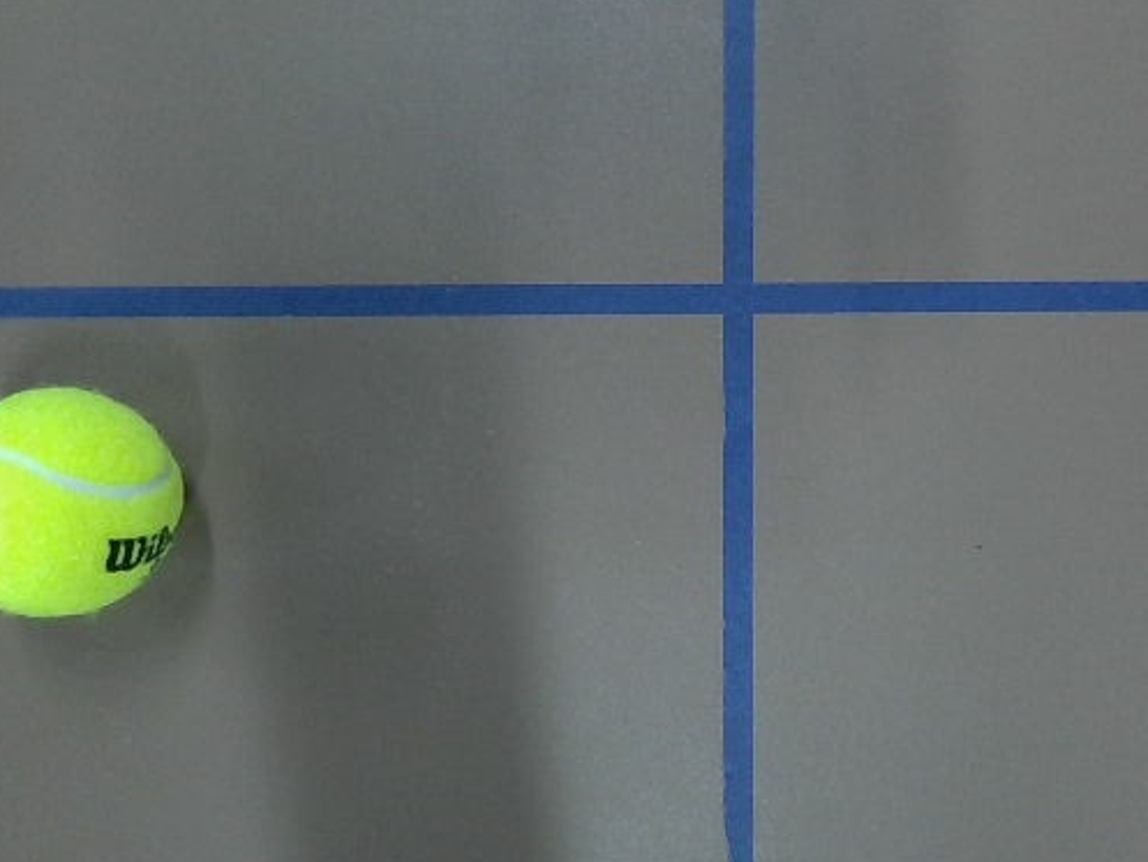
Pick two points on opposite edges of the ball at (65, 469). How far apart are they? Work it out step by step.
Physical size ≈ 6.7 cm
Edges: (65, 387), (65, 615)
Size in the image = 615 - 387 = 228 px
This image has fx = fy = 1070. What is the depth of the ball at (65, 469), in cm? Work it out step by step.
Depth = focal length · physical size / size in the image = 1070 · 6.7 / 228 = 31.4 cm
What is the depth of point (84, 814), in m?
0.360
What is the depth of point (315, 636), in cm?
35.8
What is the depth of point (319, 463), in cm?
35.5
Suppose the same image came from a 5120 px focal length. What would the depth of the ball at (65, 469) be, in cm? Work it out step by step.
Depth = focal length · physical size / size in the image = 5120 · 6.7 / 228 = 150.5 cm
